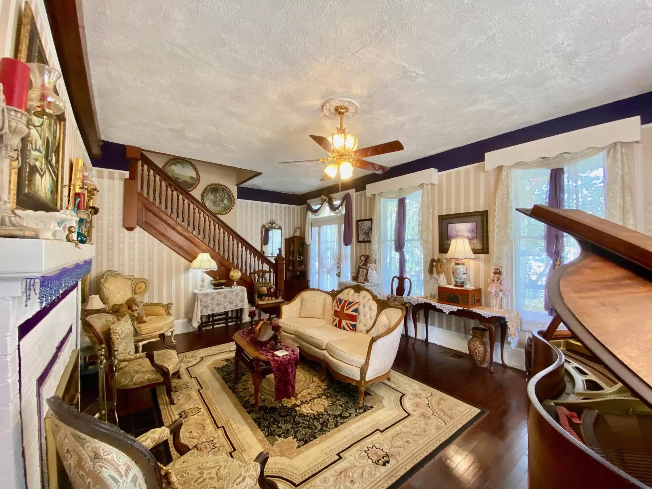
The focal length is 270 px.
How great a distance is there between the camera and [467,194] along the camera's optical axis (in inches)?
156

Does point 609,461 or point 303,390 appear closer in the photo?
point 609,461

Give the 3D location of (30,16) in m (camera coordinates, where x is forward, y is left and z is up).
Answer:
(1.26, 1.40, 1.08)

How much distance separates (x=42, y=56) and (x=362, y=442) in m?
3.23

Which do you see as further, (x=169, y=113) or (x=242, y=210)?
(x=242, y=210)

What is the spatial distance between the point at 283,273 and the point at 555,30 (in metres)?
5.09

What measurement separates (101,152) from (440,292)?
5393mm

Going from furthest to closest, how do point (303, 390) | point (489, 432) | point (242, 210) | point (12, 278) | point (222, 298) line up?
point (242, 210) > point (222, 298) > point (303, 390) > point (489, 432) > point (12, 278)

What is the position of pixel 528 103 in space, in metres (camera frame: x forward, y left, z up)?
(2.82, -2.15, 1.50)

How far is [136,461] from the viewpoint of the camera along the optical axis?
903mm

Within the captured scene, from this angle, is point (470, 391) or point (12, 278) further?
point (470, 391)

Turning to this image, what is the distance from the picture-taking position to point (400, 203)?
4820mm

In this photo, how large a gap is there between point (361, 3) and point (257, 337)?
2.90 m

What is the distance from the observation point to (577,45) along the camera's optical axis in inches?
78.9

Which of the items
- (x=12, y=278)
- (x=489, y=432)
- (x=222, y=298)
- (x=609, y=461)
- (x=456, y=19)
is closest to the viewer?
(x=12, y=278)

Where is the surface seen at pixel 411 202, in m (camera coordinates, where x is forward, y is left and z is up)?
(4.77, -1.53, 0.75)

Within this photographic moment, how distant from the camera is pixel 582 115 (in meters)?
2.97

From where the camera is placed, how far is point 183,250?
15.6ft

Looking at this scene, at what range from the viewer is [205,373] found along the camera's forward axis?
3141 mm

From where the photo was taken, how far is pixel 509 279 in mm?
3500

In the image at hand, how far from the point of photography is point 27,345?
3.35ft

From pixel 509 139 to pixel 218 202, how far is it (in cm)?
565

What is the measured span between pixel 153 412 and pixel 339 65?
11.4ft
